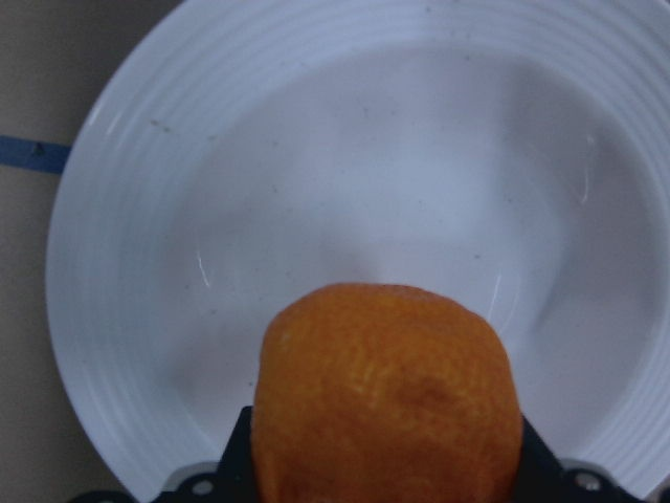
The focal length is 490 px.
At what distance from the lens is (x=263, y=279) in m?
0.187

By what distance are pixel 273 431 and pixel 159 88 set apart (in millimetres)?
110

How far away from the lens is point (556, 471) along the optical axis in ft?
0.376

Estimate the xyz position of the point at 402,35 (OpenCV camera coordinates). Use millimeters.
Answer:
(20, -71, 162)

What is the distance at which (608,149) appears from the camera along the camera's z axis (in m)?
0.179

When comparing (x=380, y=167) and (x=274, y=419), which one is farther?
(x=380, y=167)

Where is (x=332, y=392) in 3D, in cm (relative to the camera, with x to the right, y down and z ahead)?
(-0.3, 3.4, 11.7)

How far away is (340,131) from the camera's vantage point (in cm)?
17.1

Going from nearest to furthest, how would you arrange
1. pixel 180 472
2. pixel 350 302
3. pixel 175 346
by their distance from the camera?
pixel 180 472 → pixel 350 302 → pixel 175 346

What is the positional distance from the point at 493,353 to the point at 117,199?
12.7 cm

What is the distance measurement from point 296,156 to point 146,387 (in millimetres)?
100

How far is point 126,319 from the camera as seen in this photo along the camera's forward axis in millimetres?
171

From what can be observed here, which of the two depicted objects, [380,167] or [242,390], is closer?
[380,167]

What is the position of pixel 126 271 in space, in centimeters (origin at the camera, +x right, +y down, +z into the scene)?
(-7.5, 0.7, 16.9)

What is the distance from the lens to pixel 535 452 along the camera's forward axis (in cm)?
12.3

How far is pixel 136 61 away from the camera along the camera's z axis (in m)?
0.149

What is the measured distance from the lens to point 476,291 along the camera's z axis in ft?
0.635

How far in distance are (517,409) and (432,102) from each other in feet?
0.338

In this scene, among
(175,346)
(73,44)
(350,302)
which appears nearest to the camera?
(350,302)

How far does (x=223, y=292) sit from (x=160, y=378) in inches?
1.53

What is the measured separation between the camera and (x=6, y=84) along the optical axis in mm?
161

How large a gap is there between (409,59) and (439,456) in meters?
0.123

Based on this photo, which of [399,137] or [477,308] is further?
[477,308]
